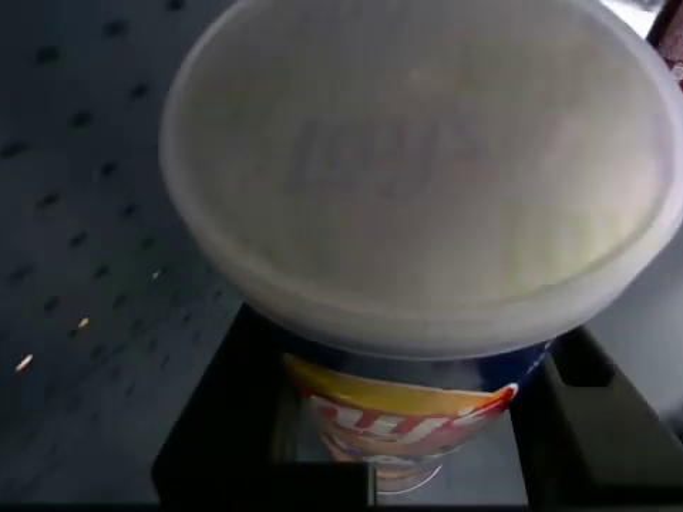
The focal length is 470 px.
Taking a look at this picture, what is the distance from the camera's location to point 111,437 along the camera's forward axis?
28.5 centimetres

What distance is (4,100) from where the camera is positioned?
174 mm

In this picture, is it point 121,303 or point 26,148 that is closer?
point 26,148

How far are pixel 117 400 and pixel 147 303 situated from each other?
0.221 feet

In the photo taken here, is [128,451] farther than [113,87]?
Yes

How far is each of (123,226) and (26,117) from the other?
6.6 cm

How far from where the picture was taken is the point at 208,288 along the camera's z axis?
0.297m

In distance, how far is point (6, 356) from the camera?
0.725 ft

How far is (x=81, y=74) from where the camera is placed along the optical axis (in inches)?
7.37

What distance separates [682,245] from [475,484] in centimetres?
26.9

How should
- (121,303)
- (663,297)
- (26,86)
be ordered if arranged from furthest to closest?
(663,297) → (121,303) → (26,86)

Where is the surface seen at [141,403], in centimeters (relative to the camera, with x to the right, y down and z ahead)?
(-12.6, 9.5, 29.8)

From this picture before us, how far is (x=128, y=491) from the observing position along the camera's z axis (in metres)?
0.266

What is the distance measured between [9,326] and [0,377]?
0.029 meters

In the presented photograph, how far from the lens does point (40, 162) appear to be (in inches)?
7.58

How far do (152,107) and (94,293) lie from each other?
9.9cm

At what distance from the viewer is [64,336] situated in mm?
238

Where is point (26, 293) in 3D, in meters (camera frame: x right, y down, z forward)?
(-0.142, 0.017, 0.214)

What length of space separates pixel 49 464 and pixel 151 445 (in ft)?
0.176

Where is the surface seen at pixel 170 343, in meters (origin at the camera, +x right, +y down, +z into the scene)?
(-0.107, 0.056, 0.294)

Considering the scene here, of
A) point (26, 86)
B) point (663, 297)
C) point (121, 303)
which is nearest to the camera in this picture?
point (26, 86)

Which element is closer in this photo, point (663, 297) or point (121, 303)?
point (121, 303)

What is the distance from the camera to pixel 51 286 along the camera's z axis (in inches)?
8.72
